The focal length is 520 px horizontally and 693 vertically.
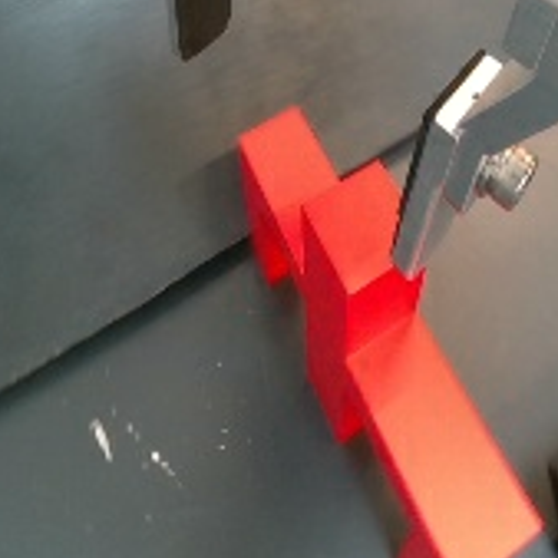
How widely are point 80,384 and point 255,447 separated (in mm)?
92

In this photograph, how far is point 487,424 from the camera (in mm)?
240

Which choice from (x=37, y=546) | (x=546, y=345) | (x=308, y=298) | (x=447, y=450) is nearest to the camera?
(x=447, y=450)

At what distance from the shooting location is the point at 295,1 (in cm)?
27.1

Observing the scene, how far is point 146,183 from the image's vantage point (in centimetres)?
25.9

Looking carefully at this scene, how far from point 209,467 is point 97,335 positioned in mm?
82

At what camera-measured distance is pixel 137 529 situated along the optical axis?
230 millimetres

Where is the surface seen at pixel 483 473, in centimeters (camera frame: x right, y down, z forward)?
(6.4, 4.5, 16.6)

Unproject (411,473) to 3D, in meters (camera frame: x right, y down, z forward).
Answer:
(0.041, 0.046, 0.167)

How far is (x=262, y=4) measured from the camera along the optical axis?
0.871ft

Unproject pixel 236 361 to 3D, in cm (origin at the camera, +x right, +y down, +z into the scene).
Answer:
(-2.1, 3.0, 26.0)

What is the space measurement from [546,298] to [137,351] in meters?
0.208

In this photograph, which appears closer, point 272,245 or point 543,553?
point 543,553

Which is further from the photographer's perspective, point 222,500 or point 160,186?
point 160,186

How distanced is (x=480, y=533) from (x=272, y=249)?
0.453ft

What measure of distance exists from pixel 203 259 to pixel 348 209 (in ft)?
0.400

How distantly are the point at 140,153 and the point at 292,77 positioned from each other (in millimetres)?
87

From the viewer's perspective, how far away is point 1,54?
0.763 feet

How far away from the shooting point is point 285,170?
0.721 ft

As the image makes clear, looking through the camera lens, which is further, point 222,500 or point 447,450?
point 222,500

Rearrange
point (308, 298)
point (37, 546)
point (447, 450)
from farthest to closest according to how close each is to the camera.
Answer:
point (37, 546) → point (308, 298) → point (447, 450)

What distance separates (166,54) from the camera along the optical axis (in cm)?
25.5

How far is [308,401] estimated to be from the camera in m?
0.250
